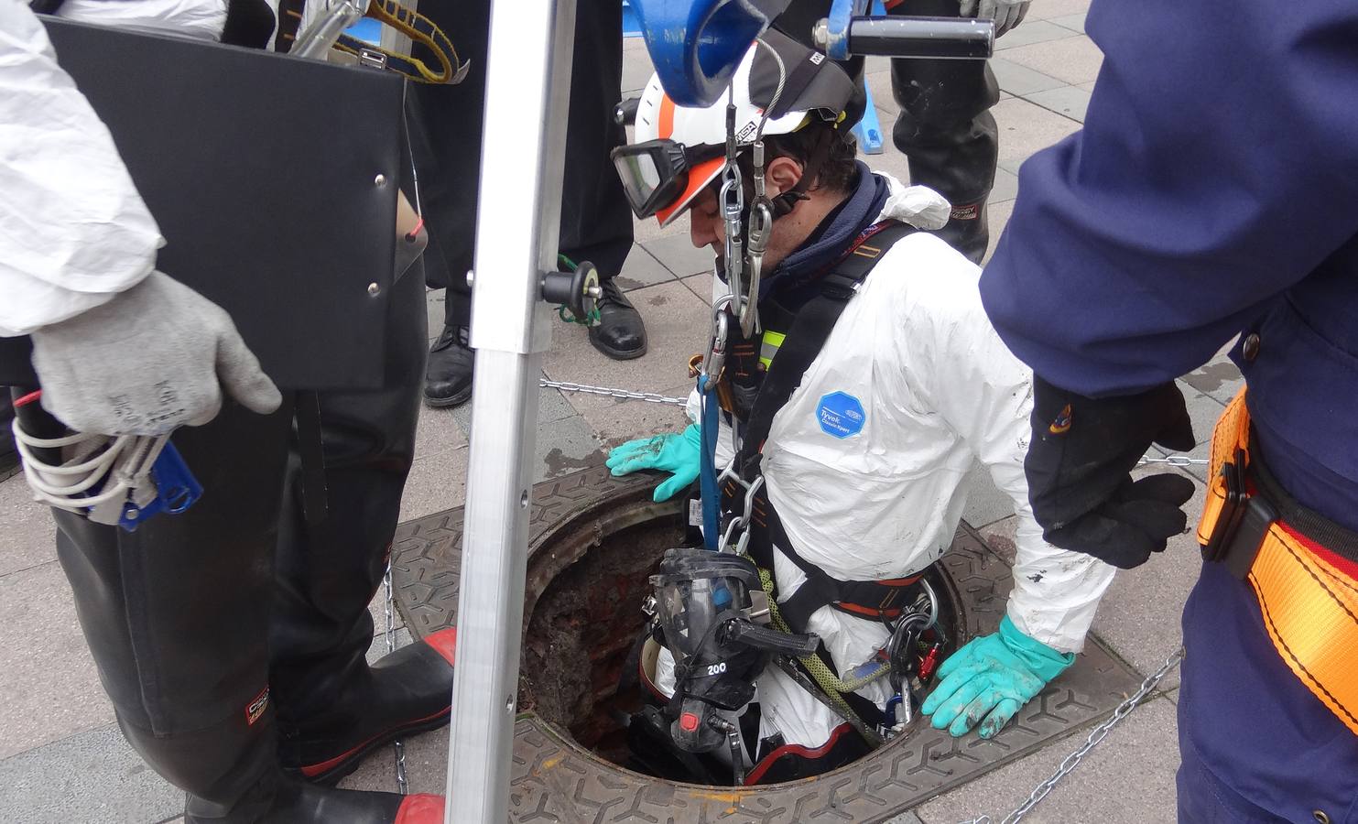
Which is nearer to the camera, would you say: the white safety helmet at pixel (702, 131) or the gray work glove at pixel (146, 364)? gray work glove
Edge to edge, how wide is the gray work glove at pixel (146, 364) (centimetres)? 13
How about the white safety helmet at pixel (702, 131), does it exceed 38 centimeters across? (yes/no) No
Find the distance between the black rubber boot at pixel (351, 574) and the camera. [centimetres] 169
